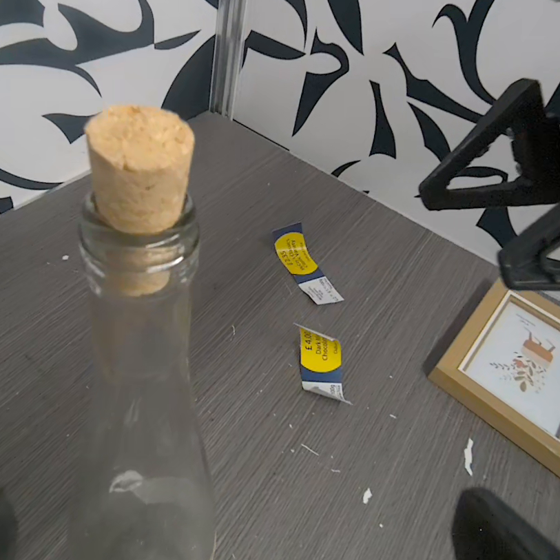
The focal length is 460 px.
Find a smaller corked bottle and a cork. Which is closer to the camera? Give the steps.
Smaller corked bottle: pixel (141, 508), depth: about 17.0 cm
Cork: pixel (141, 141), depth: about 9.4 cm
Depths: 9.4 < 17.0
Answer: cork
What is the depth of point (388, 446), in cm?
42.6
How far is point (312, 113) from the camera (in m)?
0.774
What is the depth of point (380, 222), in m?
0.663
